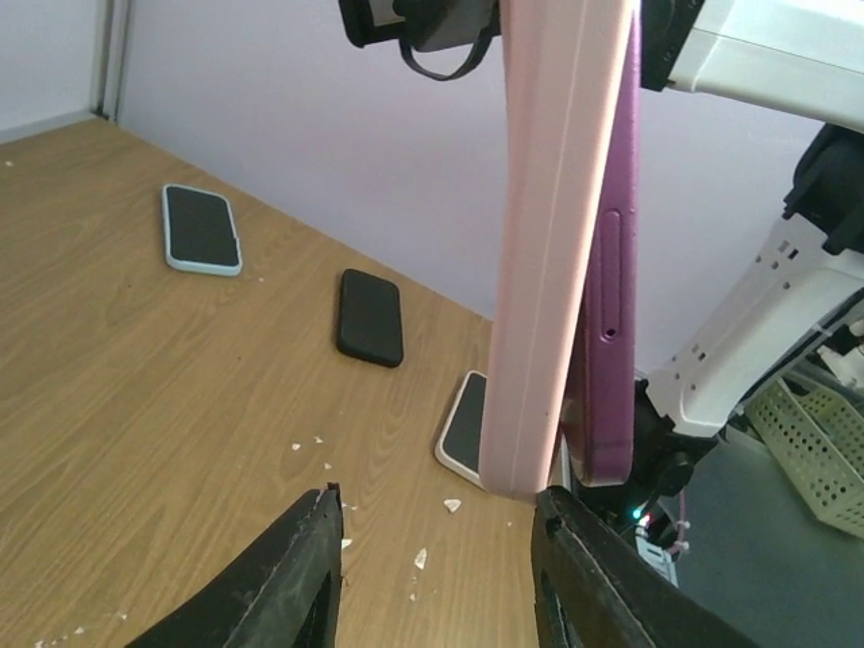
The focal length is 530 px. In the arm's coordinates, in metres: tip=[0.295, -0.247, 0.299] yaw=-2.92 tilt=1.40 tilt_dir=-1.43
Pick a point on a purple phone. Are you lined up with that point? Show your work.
Purple phone: at (598, 392)
Where the gripper would land if it went straight down: (434, 519)
Offset right in the picture ≈ 0.012 m
Offset up in the picture ≈ 0.005 m
Picture right, in the arm's axes = (cos(yaw), sin(yaw)) = (cos(-2.92), sin(-2.92)) = (-0.976, -0.220)
Picture up, in the arm's axes = (-sin(yaw), cos(yaw)) = (0.220, -0.976)
Move = offset right × picture right + offset up × picture up = 0.012 × (-0.976, -0.220) + 0.005 × (0.220, -0.976) = (-0.011, -0.008) m
New position = tip + move = (0.295, -0.247) + (-0.011, -0.008) = (0.284, -0.255) m
Length of the move = √((-0.011)² + (-0.008)²) = 0.014 m
Lined up (within 0.02 m)? 0.014 < 0.02, so yes
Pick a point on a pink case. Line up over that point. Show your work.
Pink case: at (564, 47)
Where the gripper would land if it went straight down: (434, 519)
Offset right in the picture ≈ -0.017 m, after correcting for the viewing angle (in raw pixels, the point is right of the landing spot)
Offset up in the picture ≈ 0.012 m
Picture right, in the arm's axes = (cos(yaw), sin(yaw)) = (cos(-2.92), sin(-2.92)) = (-0.976, -0.220)
Picture up, in the arm's axes = (-sin(yaw), cos(yaw)) = (0.220, -0.976)
Move = offset right × picture right + offset up × picture up = -0.017 × (-0.976, -0.220) + 0.012 × (0.220, -0.976) = (0.019, -0.008) m
New position = tip + move = (0.295, -0.247) + (0.019, -0.008) = (0.314, -0.255) m
Length of the move = √(0.019² + (-0.008)²) = 0.021 m
Already lined up (within 0.02 m)? 0.021 ≥ 0.02, so no
